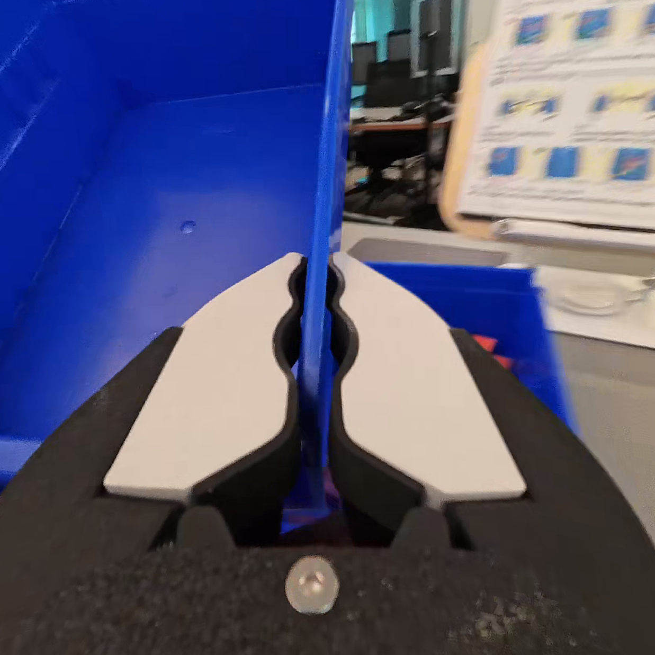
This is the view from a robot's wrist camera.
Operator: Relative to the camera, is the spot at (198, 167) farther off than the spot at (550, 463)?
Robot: yep
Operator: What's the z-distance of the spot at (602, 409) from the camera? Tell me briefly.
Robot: Looks like 40.6 cm.
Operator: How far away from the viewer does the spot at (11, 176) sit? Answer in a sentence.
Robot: It's 23.3 cm away.
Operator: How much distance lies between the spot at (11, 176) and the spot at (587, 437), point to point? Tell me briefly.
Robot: About 46.5 cm, straight-line.
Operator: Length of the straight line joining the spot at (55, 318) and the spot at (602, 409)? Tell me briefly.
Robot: Estimated: 44.5 cm.
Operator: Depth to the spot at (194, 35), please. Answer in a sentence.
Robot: It's about 26.7 cm away.
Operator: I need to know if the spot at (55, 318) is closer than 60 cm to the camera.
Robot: yep
